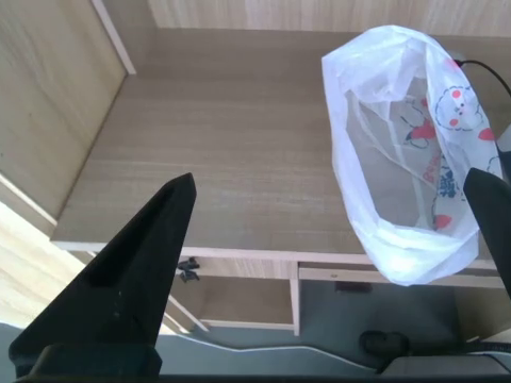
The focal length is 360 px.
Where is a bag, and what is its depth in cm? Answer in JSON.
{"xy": [413, 136], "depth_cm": 54.5}
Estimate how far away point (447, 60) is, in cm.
48.9
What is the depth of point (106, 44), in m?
0.566
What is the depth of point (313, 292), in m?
1.141
